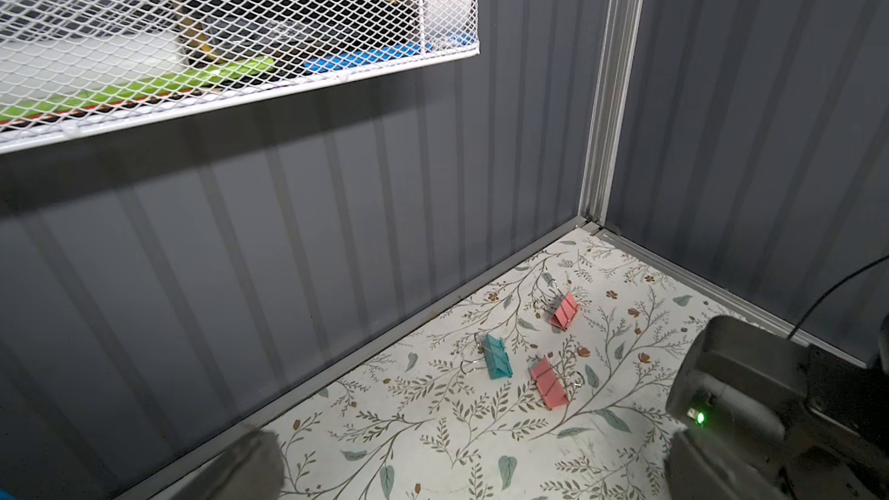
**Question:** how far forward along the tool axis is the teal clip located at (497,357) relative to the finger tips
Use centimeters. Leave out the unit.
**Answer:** 31.1

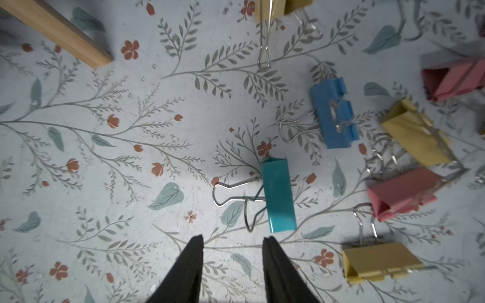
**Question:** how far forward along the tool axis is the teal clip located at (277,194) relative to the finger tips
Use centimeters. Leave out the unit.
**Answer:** 3.7

